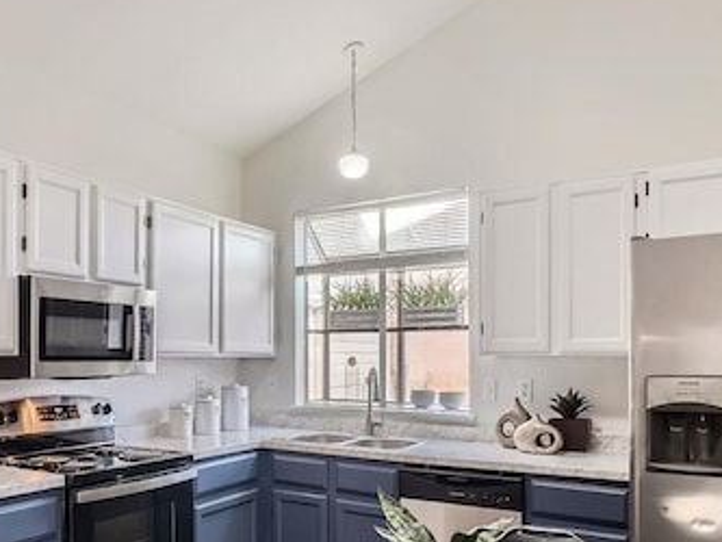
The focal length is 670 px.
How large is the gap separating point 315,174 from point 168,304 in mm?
1425

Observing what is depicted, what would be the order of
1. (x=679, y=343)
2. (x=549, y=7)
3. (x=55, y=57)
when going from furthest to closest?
(x=549, y=7)
(x=55, y=57)
(x=679, y=343)

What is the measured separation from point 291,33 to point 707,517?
2949 millimetres

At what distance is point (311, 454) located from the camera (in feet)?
11.4

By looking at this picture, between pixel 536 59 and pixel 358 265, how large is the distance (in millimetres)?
1504

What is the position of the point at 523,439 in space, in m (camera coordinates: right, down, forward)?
(0.78, 0.83, 3.29)

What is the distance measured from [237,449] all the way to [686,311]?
7.09 feet

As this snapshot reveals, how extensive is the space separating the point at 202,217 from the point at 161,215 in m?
0.35

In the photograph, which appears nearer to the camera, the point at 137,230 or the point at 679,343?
the point at 679,343

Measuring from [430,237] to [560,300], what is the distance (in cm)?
108

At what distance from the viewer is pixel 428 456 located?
10.3 ft

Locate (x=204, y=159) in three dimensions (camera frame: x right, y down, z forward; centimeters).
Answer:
(-103, -71, 441)

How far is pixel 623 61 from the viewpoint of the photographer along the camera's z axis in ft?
12.1

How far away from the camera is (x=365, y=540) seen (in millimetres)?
3256

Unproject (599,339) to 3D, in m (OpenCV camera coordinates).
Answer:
(1.05, 0.32, 3.14)

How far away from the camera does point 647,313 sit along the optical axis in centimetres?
260

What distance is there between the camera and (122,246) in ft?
10.7

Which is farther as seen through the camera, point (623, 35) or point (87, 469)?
point (623, 35)

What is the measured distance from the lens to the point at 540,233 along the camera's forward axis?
3.31 meters

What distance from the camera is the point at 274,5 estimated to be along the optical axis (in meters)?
3.46

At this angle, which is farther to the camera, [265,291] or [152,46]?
[265,291]

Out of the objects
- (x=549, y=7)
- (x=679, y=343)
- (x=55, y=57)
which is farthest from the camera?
(x=549, y=7)

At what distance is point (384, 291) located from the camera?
426 centimetres
